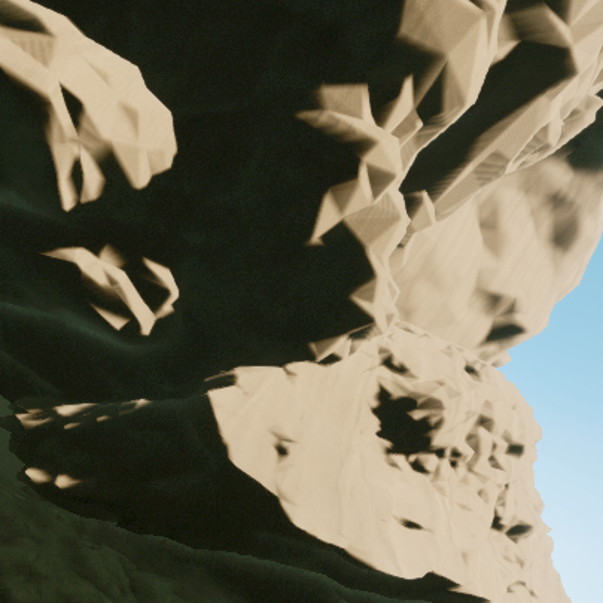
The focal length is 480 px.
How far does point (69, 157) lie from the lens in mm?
9930

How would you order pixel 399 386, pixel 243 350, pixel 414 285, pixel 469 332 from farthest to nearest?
pixel 469 332 > pixel 414 285 > pixel 399 386 > pixel 243 350

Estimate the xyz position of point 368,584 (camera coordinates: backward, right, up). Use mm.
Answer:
(-11027, 1620, -6869)

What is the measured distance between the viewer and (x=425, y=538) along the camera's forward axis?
38.0 ft

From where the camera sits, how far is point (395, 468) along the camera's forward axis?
14423 millimetres

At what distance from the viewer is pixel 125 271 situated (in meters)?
12.1

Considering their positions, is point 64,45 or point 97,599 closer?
point 64,45

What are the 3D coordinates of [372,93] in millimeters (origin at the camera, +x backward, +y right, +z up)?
(-13084, 1785, 5266)

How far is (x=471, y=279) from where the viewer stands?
983 inches

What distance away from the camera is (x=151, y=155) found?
36.2 ft

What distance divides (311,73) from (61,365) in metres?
10.9

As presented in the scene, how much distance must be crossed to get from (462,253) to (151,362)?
51.6 feet

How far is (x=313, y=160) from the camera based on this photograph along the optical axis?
490 inches

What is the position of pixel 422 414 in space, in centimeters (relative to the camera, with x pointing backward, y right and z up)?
(-1578, 395, -381)

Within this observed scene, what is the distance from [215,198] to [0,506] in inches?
434

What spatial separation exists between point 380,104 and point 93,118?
7334mm

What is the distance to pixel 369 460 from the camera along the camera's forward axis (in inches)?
544

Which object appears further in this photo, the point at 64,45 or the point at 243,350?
the point at 243,350

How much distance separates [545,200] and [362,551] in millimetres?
23621

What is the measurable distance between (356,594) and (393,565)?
8.32m

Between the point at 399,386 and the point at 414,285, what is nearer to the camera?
the point at 399,386

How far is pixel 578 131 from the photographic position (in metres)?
23.5

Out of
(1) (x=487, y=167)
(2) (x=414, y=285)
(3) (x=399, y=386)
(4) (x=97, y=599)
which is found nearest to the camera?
(4) (x=97, y=599)
